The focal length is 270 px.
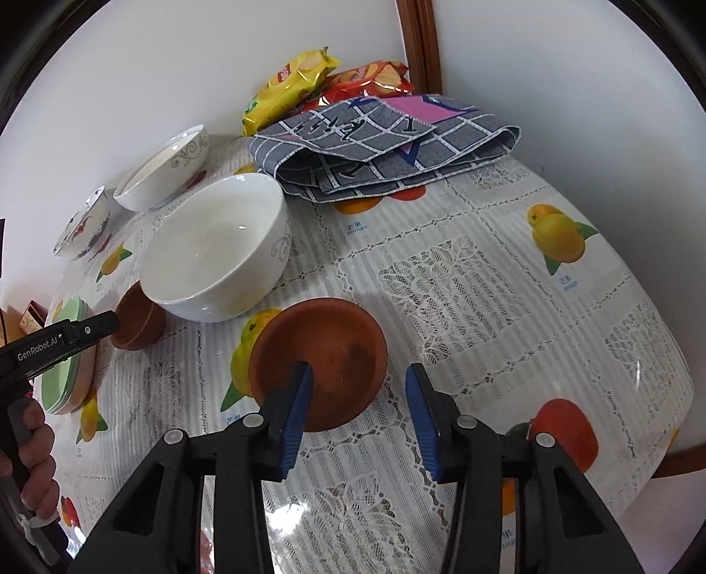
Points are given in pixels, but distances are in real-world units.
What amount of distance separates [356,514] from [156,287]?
7.44 inches

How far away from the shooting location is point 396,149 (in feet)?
0.77

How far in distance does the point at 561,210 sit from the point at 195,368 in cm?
33.6

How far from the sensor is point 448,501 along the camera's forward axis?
0.11 meters

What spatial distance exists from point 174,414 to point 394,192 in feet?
0.85

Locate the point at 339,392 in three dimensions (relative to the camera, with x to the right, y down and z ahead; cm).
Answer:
(-1.0, 4.9, 13.9)

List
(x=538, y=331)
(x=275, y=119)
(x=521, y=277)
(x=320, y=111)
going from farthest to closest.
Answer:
(x=275, y=119)
(x=320, y=111)
(x=521, y=277)
(x=538, y=331)

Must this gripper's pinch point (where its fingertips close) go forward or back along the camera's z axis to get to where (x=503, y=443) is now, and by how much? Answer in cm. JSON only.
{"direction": "back", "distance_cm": 6.4}

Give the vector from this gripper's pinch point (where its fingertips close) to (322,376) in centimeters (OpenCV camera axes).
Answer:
(-2.1, 0.6, 1.7)

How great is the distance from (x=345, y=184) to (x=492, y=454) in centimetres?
21.1

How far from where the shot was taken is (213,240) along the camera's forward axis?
0.21 m

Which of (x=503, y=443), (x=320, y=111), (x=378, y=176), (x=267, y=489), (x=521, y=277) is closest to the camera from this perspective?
(x=503, y=443)

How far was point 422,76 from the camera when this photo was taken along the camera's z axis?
16.61 inches

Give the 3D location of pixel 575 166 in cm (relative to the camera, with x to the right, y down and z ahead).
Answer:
(30.3, -18.8, 25.5)

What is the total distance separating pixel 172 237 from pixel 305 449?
191 millimetres

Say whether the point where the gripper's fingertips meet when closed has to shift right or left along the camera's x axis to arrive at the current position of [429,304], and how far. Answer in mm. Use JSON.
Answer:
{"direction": "right", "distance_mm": 43}

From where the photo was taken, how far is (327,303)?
14.6 centimetres

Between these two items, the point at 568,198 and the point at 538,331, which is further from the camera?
the point at 568,198

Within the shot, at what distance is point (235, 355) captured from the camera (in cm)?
17.3

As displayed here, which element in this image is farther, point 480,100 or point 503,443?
point 480,100

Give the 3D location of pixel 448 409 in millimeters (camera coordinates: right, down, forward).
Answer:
(30, 37, 84)

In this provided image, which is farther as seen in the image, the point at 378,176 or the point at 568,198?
the point at 568,198

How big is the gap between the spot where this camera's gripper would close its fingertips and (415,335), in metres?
0.05

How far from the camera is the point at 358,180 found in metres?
0.22

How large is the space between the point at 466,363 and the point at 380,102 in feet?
0.99

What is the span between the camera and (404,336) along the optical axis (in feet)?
0.53

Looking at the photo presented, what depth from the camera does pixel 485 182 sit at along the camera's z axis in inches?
8.75
